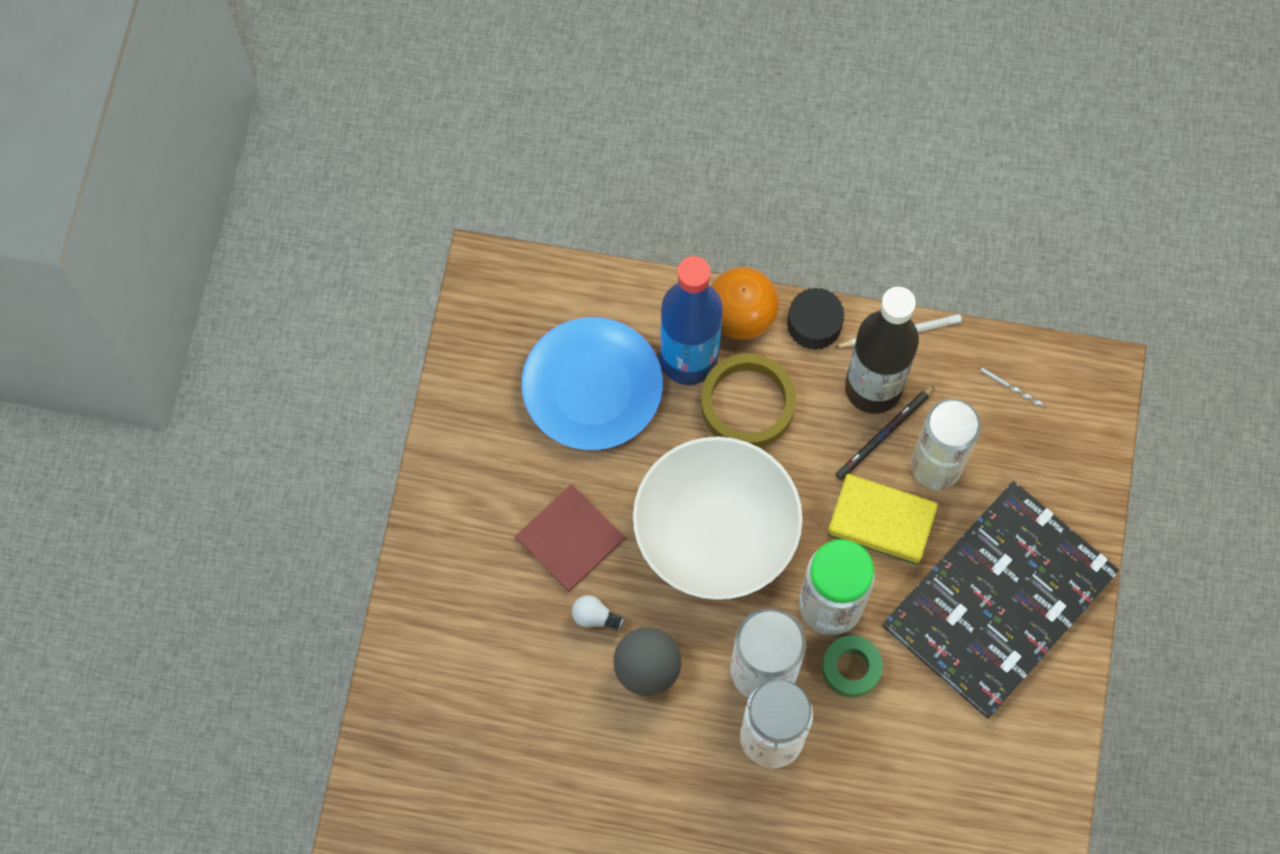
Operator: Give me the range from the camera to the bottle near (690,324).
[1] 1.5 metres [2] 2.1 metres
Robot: 2
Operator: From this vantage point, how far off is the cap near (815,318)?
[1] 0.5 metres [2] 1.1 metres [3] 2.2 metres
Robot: 3
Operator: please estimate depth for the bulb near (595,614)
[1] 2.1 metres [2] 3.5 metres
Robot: 1
